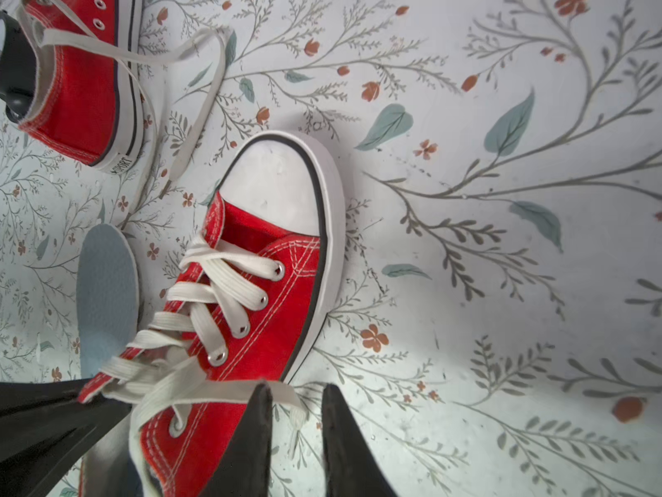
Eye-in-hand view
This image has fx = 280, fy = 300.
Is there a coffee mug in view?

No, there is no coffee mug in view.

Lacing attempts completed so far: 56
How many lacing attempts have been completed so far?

56 attempts

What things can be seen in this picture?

Two red sneakers, white laces, a flat grey rounded piece, black gripper fingers, a leaf-and-flower patterned surface

How far forward must the end effector still travel before its fingertips draw even with the loose insole located at (104, 293)? [cm] A rough figure will do. Write numbers in words.

fourteen centimetres

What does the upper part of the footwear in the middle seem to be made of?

It seems to be made of canvas fabric.

Looking at the image, is the loose insole located at (104, 293) situated on the gripper's left or right?

left

